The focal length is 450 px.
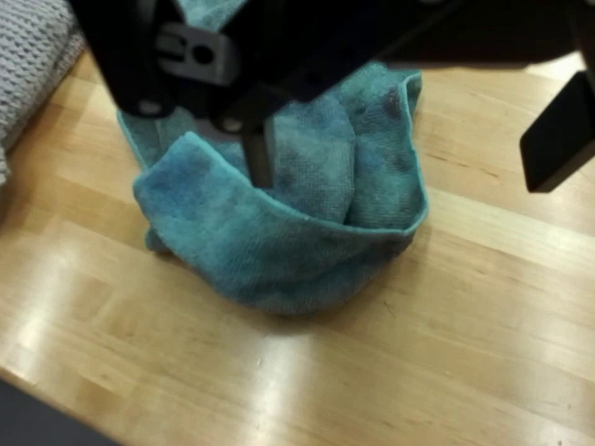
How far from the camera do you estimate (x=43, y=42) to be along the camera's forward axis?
0.269m

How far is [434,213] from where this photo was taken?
0.247m

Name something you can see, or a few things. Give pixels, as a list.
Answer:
- teal cloth (273, 253)

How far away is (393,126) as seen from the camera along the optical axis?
233 mm

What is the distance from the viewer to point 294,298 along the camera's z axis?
8.14 inches

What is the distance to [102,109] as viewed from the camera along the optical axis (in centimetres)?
28.1

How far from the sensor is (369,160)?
0.765ft

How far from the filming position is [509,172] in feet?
0.822

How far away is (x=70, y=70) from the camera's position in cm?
29.1
